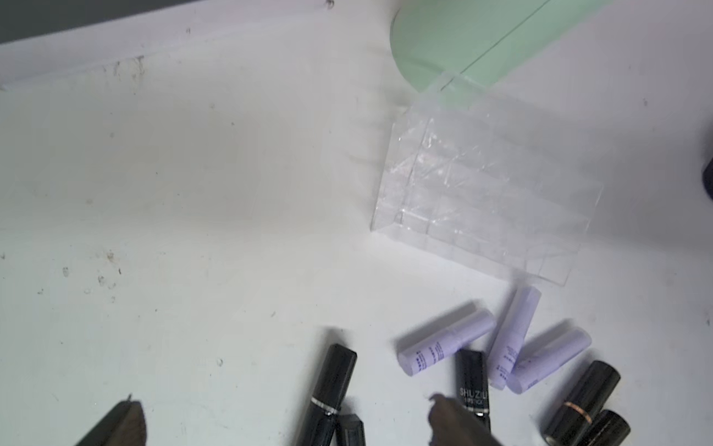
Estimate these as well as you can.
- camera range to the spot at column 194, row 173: 24.7 cm
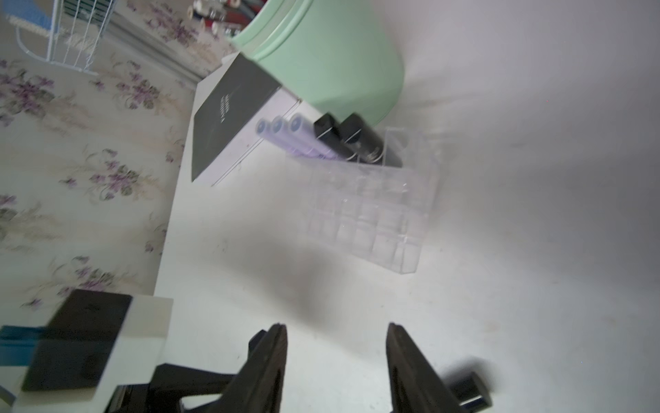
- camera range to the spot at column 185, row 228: 52.2 cm
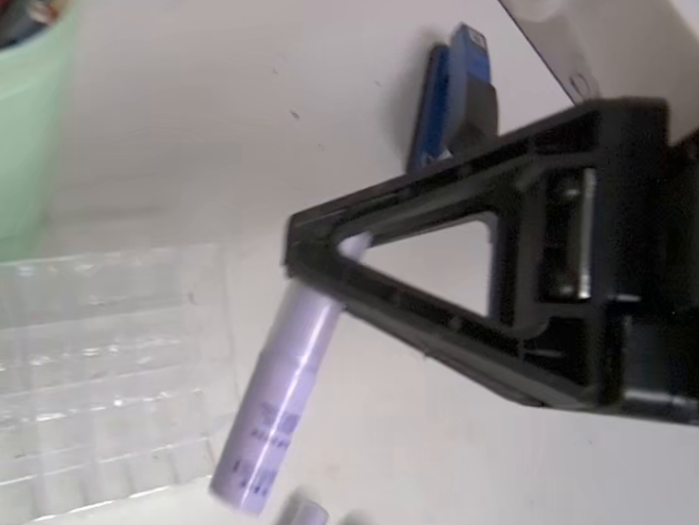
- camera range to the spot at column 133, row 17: 43.7 cm
